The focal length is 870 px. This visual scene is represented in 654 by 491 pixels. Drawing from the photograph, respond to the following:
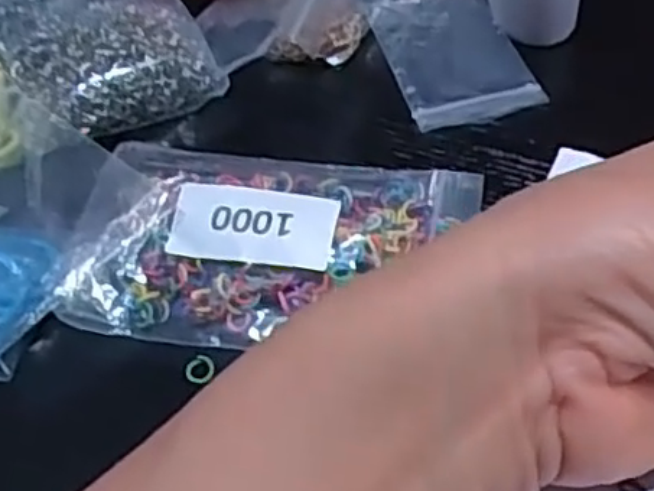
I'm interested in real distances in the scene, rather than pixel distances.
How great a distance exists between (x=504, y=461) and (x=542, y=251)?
0.04 meters

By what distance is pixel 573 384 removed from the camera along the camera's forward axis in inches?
6.17

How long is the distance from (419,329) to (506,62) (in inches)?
7.74

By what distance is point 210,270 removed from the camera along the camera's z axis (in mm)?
265

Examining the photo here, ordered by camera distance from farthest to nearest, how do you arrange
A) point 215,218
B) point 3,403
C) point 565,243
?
point 3,403
point 215,218
point 565,243

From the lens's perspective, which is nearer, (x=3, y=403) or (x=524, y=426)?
(x=524, y=426)

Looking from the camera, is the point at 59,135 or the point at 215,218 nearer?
the point at 215,218

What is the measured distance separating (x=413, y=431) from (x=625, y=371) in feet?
0.14

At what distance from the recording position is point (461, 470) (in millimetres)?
157

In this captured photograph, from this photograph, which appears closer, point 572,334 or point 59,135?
point 572,334

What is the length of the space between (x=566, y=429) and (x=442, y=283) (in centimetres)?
3.7

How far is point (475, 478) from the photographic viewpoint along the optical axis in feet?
0.52

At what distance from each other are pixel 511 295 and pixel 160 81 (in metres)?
0.20

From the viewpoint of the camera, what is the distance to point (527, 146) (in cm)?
30.2

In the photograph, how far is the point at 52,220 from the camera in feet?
0.89

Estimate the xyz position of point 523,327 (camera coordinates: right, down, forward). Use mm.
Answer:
(35, 15, 153)

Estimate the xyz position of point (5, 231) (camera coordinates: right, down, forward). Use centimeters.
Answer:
(-9.7, -0.4, 27.6)

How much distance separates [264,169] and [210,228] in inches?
1.52

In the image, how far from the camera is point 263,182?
290 mm

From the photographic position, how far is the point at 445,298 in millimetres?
155

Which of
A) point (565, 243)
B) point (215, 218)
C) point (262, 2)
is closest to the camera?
point (565, 243)

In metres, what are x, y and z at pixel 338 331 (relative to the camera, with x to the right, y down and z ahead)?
(0.002, 0.016, 0.160)

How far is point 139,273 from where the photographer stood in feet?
0.88
